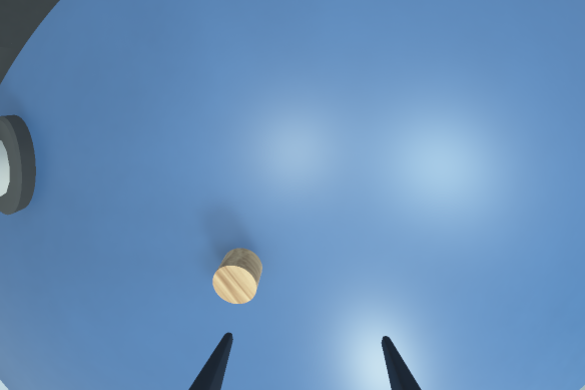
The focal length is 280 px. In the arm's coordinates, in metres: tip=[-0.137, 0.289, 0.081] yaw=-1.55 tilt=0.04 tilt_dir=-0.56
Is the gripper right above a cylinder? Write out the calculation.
Cylinder: pixel (237, 276)
Spot straight below the gripper: (306, 252)
Gap right in the picture: about -0.039 m
Gap up in the picture: about -0.004 m
Picture right, in the arm's axes = (cos(yaw), sin(yaw)) = (cos(-1.55), sin(-1.55)) = (0.021, -1.000)
Picture up, in the arm's axes = (-sin(yaw), cos(yaw)) = (1.000, 0.021)
Move = gap right * picture right + gap up * picture up = -0.039 * (0.021, -1.000) + (-0.004) * (1.000, 0.021) = (-0.005, 0.039) m
New position = tip + move = (-0.137, 0.289) + (-0.005, 0.039) = (-0.142, 0.328) m
Distance to move = sqrt((-0.005)^2 + 0.039^2) = 0.039 m
Lined up (within 0.02 m)? 0.039 >= 0.02, so no
